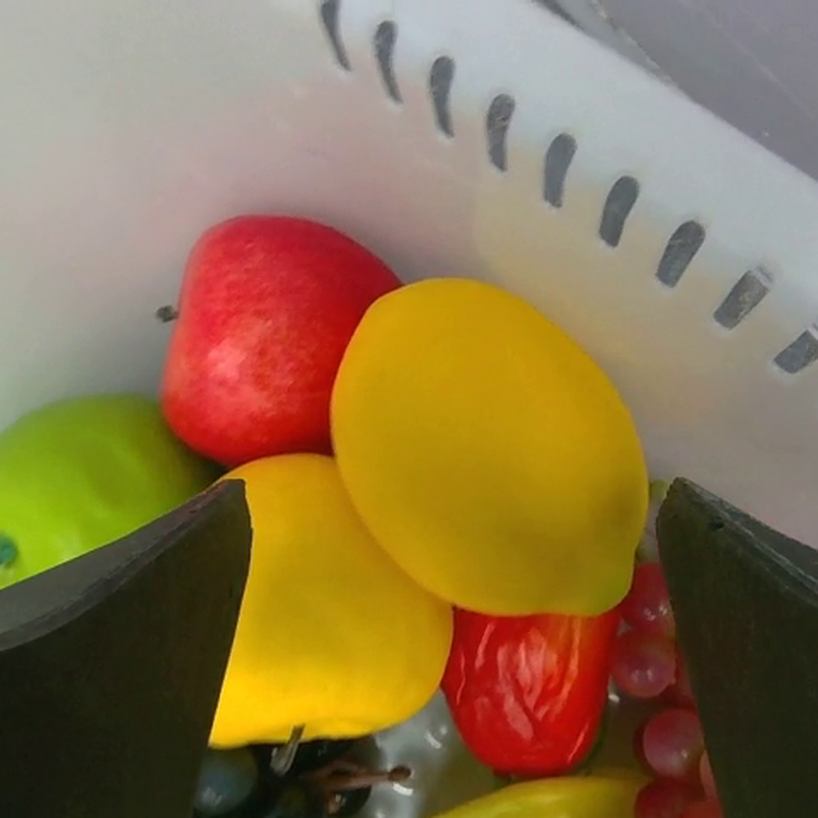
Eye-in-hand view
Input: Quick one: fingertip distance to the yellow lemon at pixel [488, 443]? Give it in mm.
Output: 13 millimetres
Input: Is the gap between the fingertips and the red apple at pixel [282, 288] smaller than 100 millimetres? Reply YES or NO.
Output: YES
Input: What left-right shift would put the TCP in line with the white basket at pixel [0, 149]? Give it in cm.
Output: left by 9.9 centimetres
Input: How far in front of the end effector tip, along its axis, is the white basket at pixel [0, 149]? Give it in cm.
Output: 6.3 centimetres
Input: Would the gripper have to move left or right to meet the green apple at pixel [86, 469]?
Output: left
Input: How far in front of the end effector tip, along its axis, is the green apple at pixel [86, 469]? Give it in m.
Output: 0.031 metres
